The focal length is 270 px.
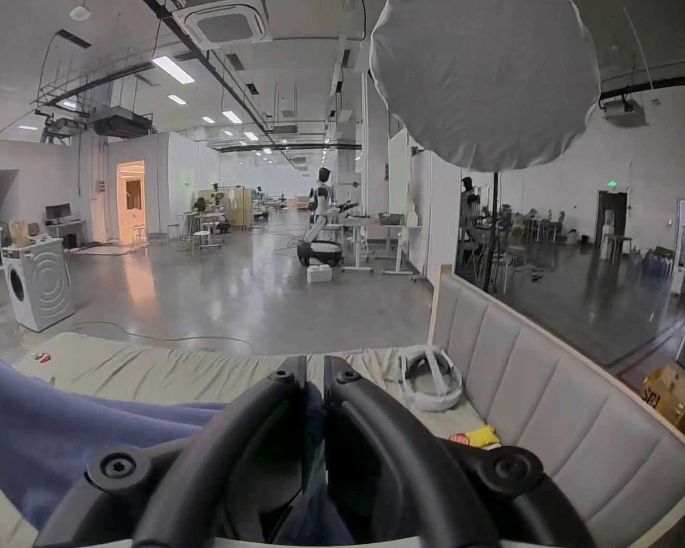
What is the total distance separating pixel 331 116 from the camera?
6760 millimetres

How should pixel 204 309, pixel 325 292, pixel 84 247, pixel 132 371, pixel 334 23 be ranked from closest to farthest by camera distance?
pixel 132 371, pixel 204 309, pixel 325 292, pixel 334 23, pixel 84 247

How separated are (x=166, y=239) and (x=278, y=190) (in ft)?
11.04

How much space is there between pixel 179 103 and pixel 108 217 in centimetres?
388.2

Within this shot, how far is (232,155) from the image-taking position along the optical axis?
652.8 centimetres

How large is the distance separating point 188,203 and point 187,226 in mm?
948

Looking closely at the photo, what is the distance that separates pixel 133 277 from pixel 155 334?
221.6 centimetres

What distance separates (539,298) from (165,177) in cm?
852.6

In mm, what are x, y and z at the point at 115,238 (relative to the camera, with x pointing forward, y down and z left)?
(5685, -858, 6335)

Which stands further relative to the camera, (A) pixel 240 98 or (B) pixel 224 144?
(B) pixel 224 144

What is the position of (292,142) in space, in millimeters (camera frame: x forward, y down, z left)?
(6834, -3663, 1350)

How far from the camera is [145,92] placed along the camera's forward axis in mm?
4741

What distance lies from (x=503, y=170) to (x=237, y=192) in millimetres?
6819

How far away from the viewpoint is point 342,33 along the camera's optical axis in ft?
11.84

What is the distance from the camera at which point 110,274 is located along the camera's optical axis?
3.38m

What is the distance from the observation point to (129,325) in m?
2.04

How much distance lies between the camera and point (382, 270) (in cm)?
416.1

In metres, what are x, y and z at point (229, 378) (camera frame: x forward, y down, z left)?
(0.915, 0.404, 0.417)

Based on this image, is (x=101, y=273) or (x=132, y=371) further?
(x=101, y=273)

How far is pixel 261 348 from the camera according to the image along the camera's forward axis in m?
2.00

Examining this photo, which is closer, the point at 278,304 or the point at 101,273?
the point at 278,304

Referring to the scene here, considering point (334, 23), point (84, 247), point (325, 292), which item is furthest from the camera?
point (84, 247)

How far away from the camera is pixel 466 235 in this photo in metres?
4.48
